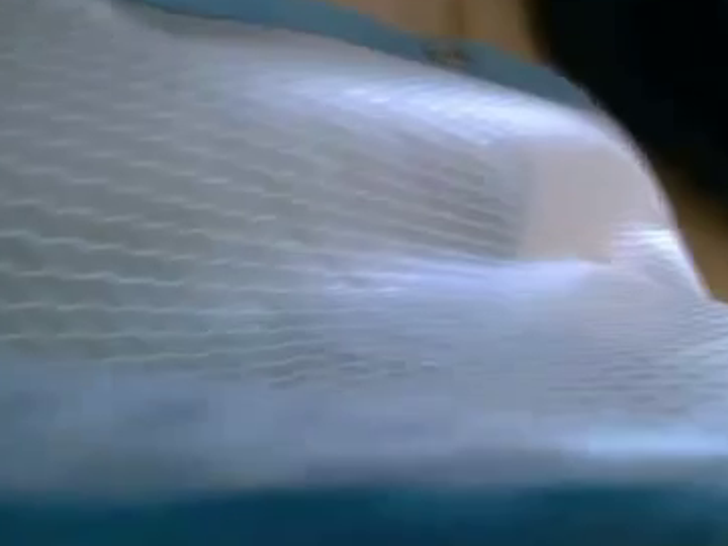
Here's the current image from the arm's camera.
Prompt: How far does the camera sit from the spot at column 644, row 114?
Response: About 281 mm from the camera.

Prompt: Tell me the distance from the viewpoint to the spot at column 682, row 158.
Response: 290 mm.

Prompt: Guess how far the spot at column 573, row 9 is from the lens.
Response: 278 mm.

